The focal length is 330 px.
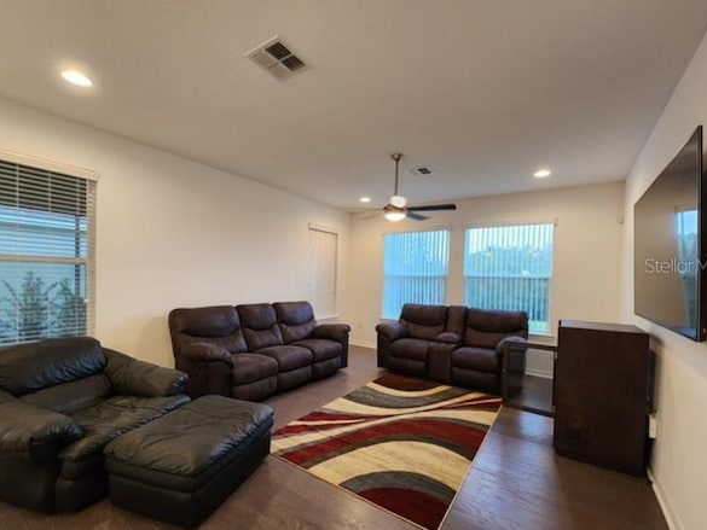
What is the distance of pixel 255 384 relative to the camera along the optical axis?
3.46 metres

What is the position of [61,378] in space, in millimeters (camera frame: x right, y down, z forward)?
(-2202, 855, 2431)

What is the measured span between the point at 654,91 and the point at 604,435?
99.3 inches

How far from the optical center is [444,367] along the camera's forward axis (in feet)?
14.4

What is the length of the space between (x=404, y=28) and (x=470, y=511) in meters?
2.81

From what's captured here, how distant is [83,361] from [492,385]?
418 cm

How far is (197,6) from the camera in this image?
1641 mm

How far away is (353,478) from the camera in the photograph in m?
2.30

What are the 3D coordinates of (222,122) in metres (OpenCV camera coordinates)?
(-1.17, -1.28, 2.93)

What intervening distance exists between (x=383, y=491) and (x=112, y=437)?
1745mm

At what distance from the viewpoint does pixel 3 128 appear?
260 centimetres

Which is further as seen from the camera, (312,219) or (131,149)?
(312,219)

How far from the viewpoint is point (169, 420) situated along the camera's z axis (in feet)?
7.21

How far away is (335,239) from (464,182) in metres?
2.77

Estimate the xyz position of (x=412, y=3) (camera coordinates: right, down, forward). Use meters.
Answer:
(0.28, -1.26, 1.60)

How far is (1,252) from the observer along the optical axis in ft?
8.61

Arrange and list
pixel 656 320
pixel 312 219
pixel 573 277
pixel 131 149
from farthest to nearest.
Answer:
1. pixel 312 219
2. pixel 573 277
3. pixel 131 149
4. pixel 656 320

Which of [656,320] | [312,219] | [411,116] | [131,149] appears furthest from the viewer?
[312,219]

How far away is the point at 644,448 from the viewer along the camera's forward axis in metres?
2.49

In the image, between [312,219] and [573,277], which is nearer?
[573,277]

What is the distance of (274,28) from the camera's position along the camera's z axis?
1781 millimetres

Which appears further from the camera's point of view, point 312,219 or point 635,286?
point 312,219

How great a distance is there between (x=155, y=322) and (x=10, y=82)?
2.38 m
